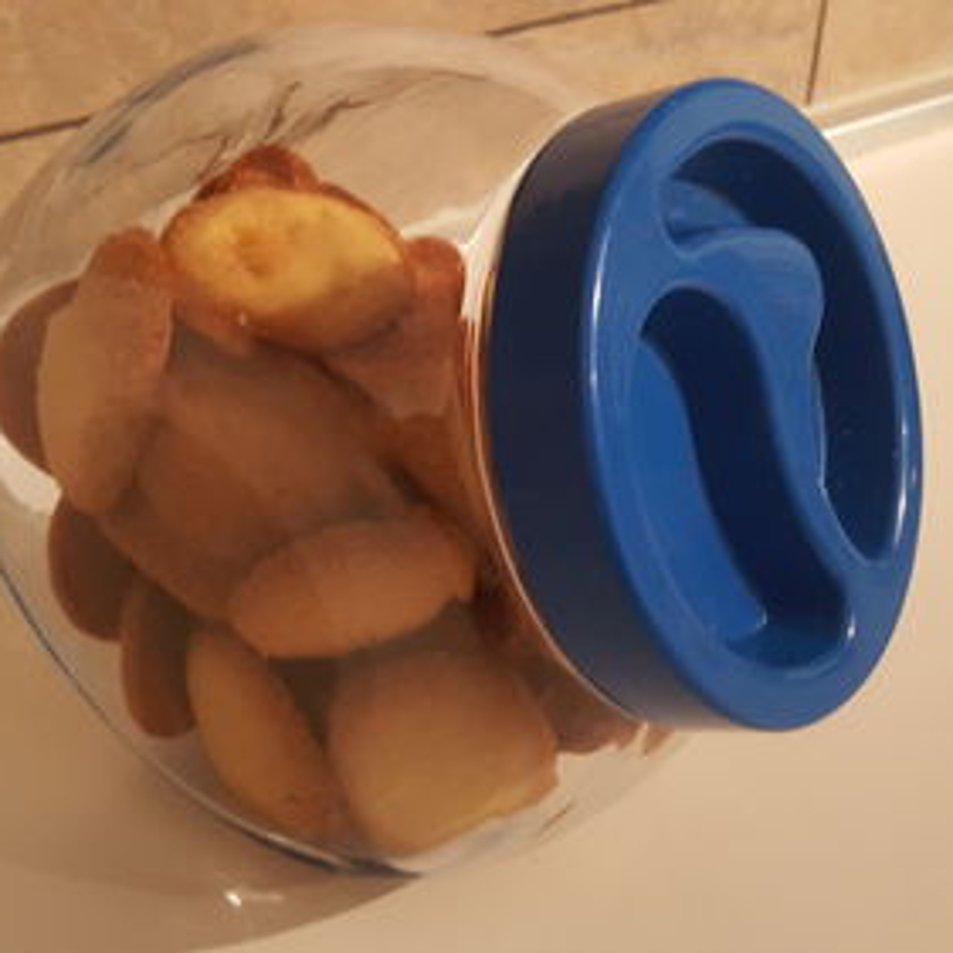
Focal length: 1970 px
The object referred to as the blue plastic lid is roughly 11cm long.
